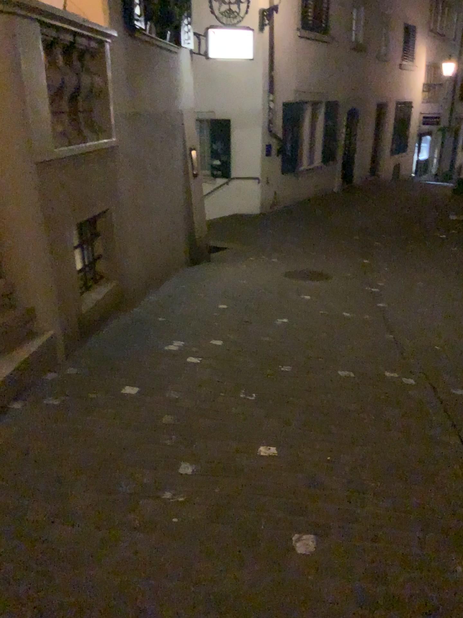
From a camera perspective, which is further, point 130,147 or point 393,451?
point 130,147

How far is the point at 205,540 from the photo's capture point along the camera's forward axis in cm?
197

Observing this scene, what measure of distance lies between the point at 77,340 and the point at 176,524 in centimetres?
227

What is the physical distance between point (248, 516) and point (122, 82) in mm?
4043

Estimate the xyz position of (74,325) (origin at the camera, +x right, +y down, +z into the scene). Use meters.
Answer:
(-1.20, 0.18, 3.94)

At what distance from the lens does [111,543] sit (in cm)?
193

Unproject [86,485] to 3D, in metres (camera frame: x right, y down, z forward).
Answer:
(-0.64, 0.81, 2.27)

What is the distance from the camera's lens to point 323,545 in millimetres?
1971

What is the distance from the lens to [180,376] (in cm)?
349

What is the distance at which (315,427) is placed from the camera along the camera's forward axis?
290 centimetres

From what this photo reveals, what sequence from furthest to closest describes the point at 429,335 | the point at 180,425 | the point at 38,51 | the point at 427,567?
the point at 429,335
the point at 38,51
the point at 180,425
the point at 427,567

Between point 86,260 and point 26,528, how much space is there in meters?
2.85

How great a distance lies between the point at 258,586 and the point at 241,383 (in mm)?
1721

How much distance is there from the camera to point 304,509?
7.14ft

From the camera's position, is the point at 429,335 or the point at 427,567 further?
the point at 429,335

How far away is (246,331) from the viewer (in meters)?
4.52

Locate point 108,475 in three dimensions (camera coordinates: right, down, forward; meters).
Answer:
(-0.56, 0.80, 2.35)

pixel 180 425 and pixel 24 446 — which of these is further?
pixel 180 425

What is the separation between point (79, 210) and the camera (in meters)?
3.95

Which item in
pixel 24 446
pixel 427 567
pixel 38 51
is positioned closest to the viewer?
pixel 427 567

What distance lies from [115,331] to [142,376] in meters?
1.01

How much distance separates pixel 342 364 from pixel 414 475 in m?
1.45

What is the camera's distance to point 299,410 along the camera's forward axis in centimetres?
310
